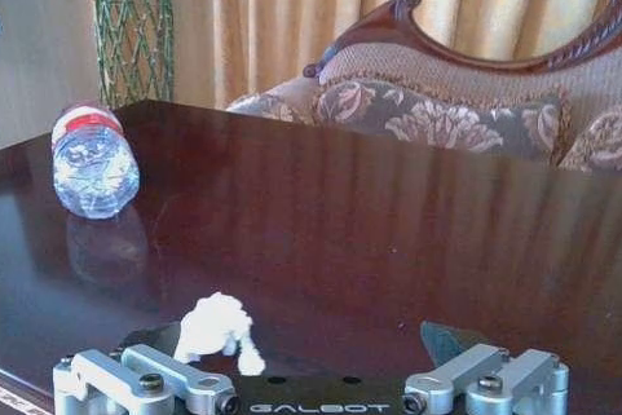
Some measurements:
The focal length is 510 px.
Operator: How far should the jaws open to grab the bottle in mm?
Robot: 64
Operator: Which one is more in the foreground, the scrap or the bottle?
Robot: scrap
